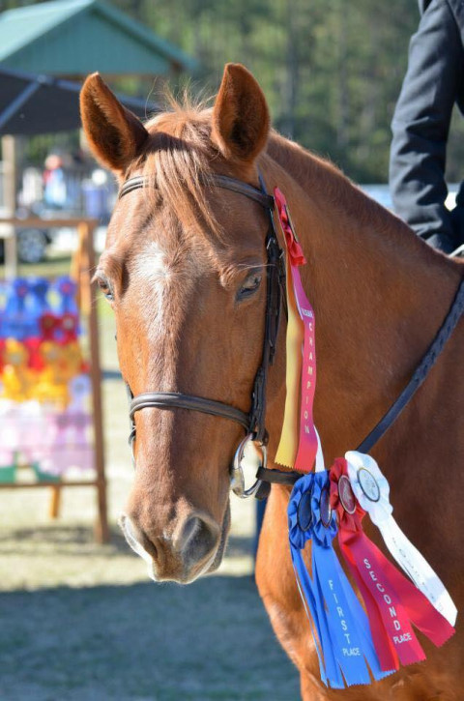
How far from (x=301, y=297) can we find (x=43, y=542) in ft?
27.7

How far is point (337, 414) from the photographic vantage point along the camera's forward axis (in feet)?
14.4

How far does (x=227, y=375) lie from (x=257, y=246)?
0.32 metres

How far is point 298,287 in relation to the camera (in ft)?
13.3

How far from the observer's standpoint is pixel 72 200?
5250 centimetres

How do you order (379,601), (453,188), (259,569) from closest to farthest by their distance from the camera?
(379,601)
(259,569)
(453,188)

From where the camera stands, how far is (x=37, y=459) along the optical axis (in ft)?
39.2

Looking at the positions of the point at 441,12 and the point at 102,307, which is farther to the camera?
the point at 102,307

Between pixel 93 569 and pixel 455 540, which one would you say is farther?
pixel 93 569

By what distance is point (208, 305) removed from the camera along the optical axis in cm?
360

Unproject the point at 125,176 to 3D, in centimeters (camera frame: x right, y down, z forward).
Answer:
(-25, -40, 412)

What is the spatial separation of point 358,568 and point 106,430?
43.8ft

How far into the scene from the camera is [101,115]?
13.4ft

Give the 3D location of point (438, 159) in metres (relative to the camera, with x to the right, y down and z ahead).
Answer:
(0.65, -0.61, 5.66)

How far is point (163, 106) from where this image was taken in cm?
468

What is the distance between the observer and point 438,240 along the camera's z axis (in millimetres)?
5555

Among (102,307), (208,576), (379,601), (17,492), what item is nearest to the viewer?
(379,601)

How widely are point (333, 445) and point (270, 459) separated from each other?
0.16 m

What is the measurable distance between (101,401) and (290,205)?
797 cm

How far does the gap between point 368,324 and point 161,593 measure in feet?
20.9

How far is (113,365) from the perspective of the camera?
24.9m

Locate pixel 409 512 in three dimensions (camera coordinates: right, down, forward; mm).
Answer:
(433, 397, 4367)

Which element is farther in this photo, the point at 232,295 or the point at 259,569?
the point at 259,569
